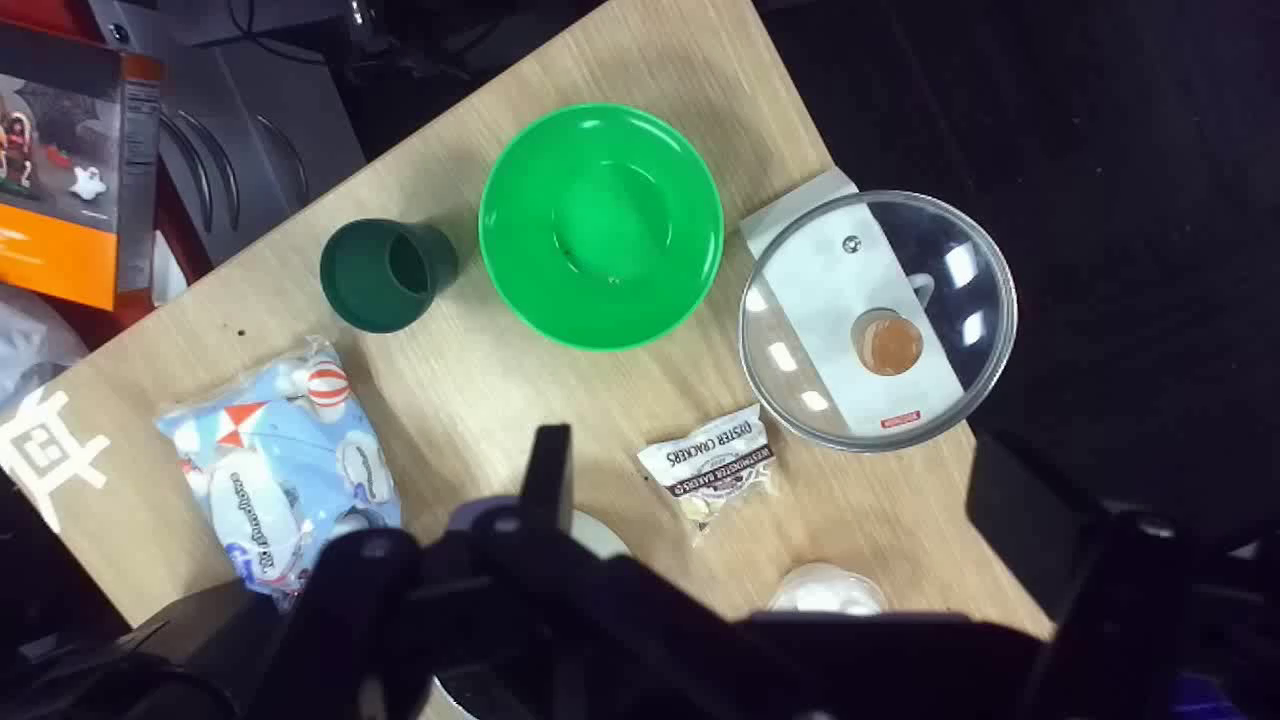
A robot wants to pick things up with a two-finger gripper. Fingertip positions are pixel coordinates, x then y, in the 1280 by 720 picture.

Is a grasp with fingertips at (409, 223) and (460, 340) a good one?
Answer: No

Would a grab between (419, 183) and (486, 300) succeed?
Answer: No

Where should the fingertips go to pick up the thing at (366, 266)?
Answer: [[386, 202], [438, 320]]

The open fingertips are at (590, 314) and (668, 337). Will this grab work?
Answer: No

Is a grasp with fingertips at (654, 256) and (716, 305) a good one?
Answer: Yes

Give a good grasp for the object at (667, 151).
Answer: [[555, 356], [593, 275]]

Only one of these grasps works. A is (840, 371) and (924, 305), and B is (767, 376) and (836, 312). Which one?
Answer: A

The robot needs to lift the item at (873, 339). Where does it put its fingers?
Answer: [[846, 372], [921, 308]]

